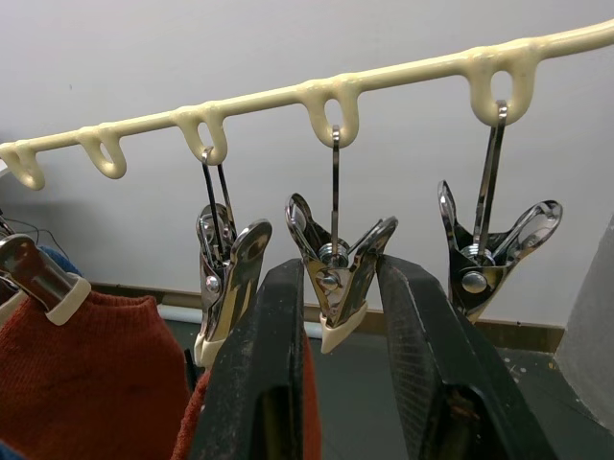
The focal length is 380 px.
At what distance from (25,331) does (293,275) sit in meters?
0.14

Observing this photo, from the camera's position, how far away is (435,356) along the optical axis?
0.06 meters

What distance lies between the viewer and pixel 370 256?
113 mm

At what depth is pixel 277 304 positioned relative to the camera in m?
0.08

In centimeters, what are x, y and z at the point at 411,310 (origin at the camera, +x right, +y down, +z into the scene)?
(2.1, 1.7, 7.6)

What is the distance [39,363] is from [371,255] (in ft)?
0.50

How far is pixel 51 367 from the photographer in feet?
0.54

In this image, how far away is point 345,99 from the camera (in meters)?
0.12

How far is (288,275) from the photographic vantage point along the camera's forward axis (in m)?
0.09

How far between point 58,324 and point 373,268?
0.14 m

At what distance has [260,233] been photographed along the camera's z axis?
12.3 cm

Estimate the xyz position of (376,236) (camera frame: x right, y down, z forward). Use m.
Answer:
(0.021, 0.003, 0.113)

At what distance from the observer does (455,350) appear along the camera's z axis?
0.07 m

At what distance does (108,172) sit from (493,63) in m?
0.14

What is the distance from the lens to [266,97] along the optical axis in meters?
0.13

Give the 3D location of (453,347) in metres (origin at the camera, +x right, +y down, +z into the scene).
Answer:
(0.026, 0.021, 0.065)

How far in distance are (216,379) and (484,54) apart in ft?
0.35
